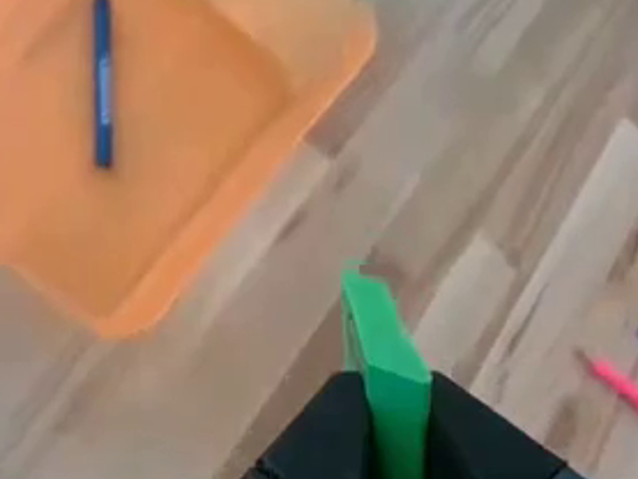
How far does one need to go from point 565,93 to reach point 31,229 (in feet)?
1.084

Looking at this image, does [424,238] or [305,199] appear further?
[424,238]

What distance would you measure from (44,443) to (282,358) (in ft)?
0.370

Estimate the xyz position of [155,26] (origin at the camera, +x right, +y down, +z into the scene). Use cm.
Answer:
(-7.9, -10.3, 37.1)

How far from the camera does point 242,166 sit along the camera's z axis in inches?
14.70

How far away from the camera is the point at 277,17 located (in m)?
0.381

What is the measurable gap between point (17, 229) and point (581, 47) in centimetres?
36.5

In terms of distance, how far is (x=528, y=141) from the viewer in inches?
17.87

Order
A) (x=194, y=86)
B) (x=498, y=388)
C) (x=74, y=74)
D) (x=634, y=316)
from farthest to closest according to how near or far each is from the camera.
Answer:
(x=634, y=316) > (x=498, y=388) > (x=194, y=86) > (x=74, y=74)

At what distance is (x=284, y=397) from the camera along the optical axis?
0.354 metres

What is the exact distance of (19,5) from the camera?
345 millimetres

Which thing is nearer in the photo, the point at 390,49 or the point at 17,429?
the point at 17,429

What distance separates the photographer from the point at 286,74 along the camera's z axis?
395 millimetres

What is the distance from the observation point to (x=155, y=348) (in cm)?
33.6

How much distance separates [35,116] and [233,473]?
184 millimetres

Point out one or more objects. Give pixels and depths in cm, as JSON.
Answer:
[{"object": "green eraser", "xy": [385, 378], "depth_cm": 9.3}, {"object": "translucent orange bin", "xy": [26, 90], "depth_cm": 33.8}, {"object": "dark blue pen", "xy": [104, 72], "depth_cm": 34.8}]

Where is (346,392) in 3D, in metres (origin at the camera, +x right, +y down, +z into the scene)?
(0.004, 0.020, 0.096)

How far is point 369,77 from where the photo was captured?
0.416 metres
